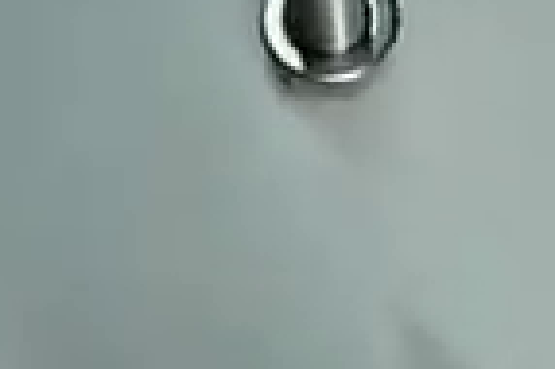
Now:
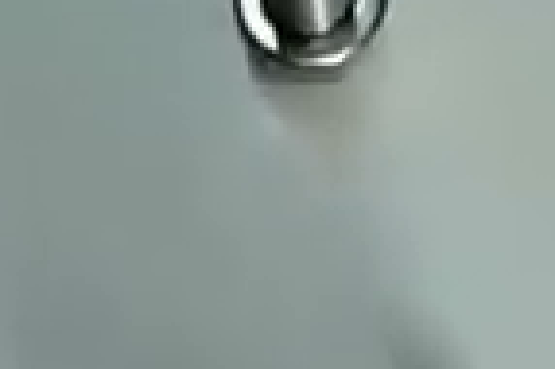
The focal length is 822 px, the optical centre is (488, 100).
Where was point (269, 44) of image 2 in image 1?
[293, 62]
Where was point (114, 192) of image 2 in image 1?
[148, 206]
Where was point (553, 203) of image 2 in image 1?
out of view
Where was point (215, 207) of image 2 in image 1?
[244, 217]
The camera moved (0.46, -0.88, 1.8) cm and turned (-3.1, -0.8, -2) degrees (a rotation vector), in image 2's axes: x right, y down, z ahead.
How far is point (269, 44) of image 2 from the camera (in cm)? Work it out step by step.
Same point in image 1: (293, 62)
Lens distortion: small
With the camera's turn undone = (293, 62) rotated by (3.1, 0.8, 2) degrees = (307, 11)
Disparity in x = 307 − 269 = 38 px
Pixels from centre = 307 − 488 = -181 px
Depth = (focal length × move right − pixels from centre × move ahead) ÷ disparity = (822 × 0.46 − (-181) × 1.8) ÷ 38 = (378.12 − (-325.8)) ÷ 38 = 703.92 ÷ 38 = 18.5 cm
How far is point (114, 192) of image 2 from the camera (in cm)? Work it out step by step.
Same point in image 1: (148, 206)
Lens distortion: too large to triangulate
Depth ≈ 18.3 cm
